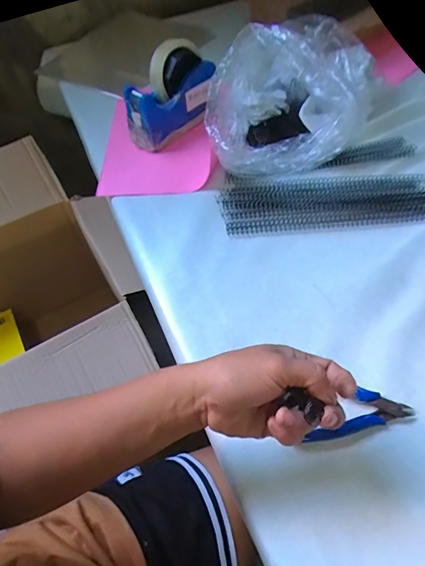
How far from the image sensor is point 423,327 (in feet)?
1.312

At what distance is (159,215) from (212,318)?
0.178 meters

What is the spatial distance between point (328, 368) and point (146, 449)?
15.5 cm

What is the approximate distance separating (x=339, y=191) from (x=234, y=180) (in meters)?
0.147

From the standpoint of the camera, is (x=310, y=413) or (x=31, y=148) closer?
(x=310, y=413)

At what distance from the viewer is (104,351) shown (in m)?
0.576

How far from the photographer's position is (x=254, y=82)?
560 millimetres

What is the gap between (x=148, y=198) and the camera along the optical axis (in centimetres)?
53.4

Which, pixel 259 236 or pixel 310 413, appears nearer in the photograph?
pixel 310 413

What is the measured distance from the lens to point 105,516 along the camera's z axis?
1.379ft

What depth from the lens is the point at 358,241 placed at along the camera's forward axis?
1.553 feet

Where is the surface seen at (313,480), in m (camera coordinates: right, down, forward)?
(0.088, 0.172, 0.325)

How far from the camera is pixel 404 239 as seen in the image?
18.48 inches

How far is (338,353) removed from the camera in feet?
1.298

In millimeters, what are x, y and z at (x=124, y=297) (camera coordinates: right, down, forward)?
(-137, 23, 583)

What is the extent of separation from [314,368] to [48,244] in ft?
2.125

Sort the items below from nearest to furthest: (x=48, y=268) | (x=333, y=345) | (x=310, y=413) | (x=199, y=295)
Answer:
(x=310, y=413) → (x=333, y=345) → (x=199, y=295) → (x=48, y=268)

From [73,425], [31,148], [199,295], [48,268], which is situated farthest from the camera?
[48,268]

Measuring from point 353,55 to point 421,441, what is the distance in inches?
20.03

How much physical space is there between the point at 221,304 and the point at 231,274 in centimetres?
4.2

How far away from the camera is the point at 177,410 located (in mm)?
274

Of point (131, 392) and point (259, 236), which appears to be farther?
point (259, 236)

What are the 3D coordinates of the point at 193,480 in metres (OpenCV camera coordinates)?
(-0.024, 0.248, 0.469)
